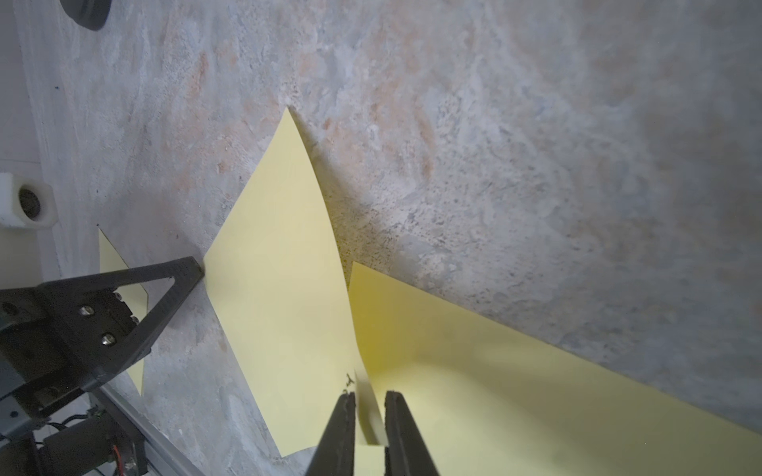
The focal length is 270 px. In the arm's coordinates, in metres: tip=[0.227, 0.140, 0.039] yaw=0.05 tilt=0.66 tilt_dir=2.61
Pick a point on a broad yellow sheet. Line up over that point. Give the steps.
Broad yellow sheet: at (517, 409)
Going straight down, the gripper lands at: (374, 400)
Offset right in the picture ≈ 0.044 m
Offset up in the picture ≈ -0.003 m
Picture right, in the arm's axes = (cos(yaw), sin(yaw)) = (cos(0.05), sin(0.05)) = (0.999, 0.050)
Picture up, in the arm's axes = (-sin(yaw), cos(yaw)) = (-0.050, 0.999)
Move = offset right × picture right + offset up × picture up = 0.044 × (0.999, 0.050) + (-0.003) × (-0.050, 0.999) = (0.044, -0.001) m
Target = tip + move = (0.227, 0.140) + (0.044, -0.001) = (0.271, 0.139) m
Distance to move = √(0.044² + (-0.001)²) = 0.044 m
Lined up to begin with (within 0.02 m)? 0.044 ≥ 0.02, so no
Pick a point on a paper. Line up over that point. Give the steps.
Paper: at (276, 286)
Going straight down, the gripper lands at: (374, 400)
Offset right in the picture ≈ -0.085 m
Offset up in the picture ≈ 0.023 m
Picture right, in the arm's axes = (cos(yaw), sin(yaw)) = (cos(0.05), sin(0.05)) = (0.999, 0.050)
Picture up, in the arm's axes = (-sin(yaw), cos(yaw)) = (-0.050, 0.999)
Move = offset right × picture right + offset up × picture up = -0.085 × (0.999, 0.050) + 0.023 × (-0.050, 0.999) = (-0.086, 0.019) m
Target = tip + move = (0.227, 0.140) + (-0.086, 0.019) = (0.141, 0.159) m
Distance to move = √((-0.086)² + 0.019²) = 0.088 m
Lined up to begin with (within 0.02 m)? 0.088 ≥ 0.02, so no
